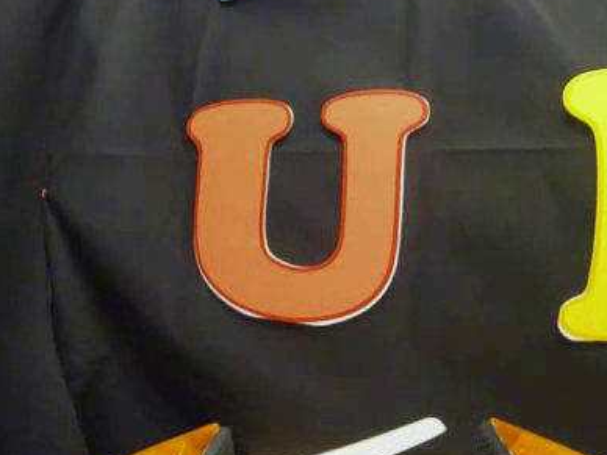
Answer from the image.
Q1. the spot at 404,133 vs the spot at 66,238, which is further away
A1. The spot at 66,238.

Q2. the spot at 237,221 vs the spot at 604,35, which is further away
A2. The spot at 237,221.

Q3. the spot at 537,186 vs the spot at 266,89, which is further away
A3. The spot at 266,89.

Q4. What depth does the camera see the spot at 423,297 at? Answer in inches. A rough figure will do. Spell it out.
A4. Twenty inches.

